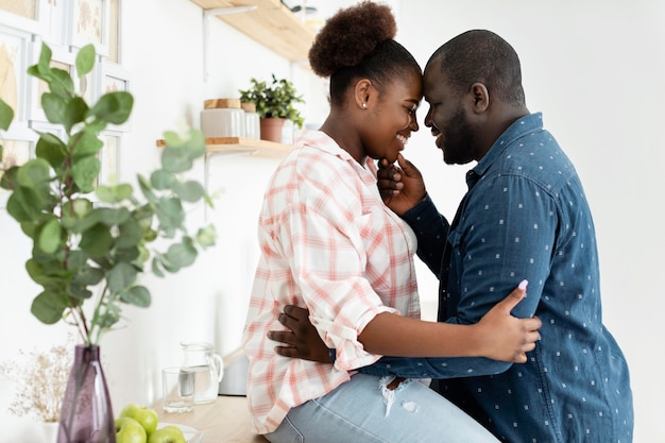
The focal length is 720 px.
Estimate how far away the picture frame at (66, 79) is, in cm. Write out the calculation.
Opposite edges: (49, 46), (49, 122)
True size ≈ 13.9 cm
Size in the image = 122 - 46 = 76 px
Distance from the camera = focal length × true size / size in the image = 720 × 13.9 / 76 = 131.7 cm
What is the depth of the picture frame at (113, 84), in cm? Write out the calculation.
Opposite edges: (113, 62), (116, 132)
True size ≈ 14.3 cm
Size in the image = √((116 - 113)² + (132 - 62)²) = 70 px
Distance from the camera = focal length × true size / size in the image = 720 × 14.3 / 70 = 147.1 cm
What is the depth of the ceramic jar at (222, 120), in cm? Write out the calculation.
Opposite edges: (200, 118), (245, 118)
True size ≈ 12.5 cm
Size in the image = 245 - 200 = 45 px
Distance from the camera = focal length × true size / size in the image = 720 × 12.5 / 45 = 200.0 cm
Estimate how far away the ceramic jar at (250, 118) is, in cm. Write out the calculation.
Opposite edges: (249, 101), (252, 139)
True size ≈ 11.0 cm
Size in the image = √((252 - 249)² + (139 - 101)²) = 38 px
Distance from the camera = focal length × true size / size in the image = 720 × 11.0 / 38 = 208.4 cm
